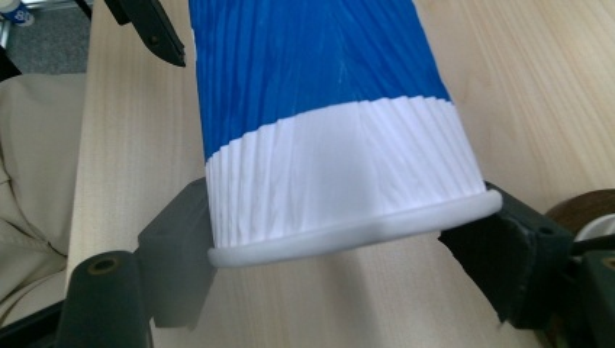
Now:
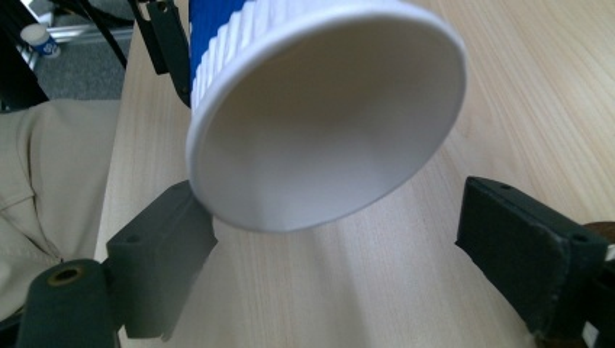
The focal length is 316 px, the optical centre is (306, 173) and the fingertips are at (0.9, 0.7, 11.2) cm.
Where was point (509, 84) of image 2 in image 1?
[511, 41]
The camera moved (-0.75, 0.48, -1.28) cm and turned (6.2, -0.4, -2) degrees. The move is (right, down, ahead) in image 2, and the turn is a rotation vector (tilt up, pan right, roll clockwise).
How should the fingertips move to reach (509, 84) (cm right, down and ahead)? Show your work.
In image 1: (511, 41)
Lens distortion: small
With the camera's turn undone = (511, 41) rotated by (-6.2, 0.4, 2) degrees = (510, 86)
Parallax in y = 86 − 84 = 2 px, too small to triangulate
Estimated depth ≈ 23.8 cm
Right of the camera = (x − centre x) × depth ÷ focal length = (509 − 306) × 23.8 ÷ 316 = 15.3 cm
Down from the camera = (y − centre y) × depth ÷ focal length = (84 − 173) × 23.8 ÷ 316 = -6.7 cm
Offset = (right, down, depth) − fingertips = (15.3, -6.7, 23.8) − (0.9, 0.7, 11.2) = (14.4, -7.4, 12.6) cm
Is that point where the fingertips would close? no
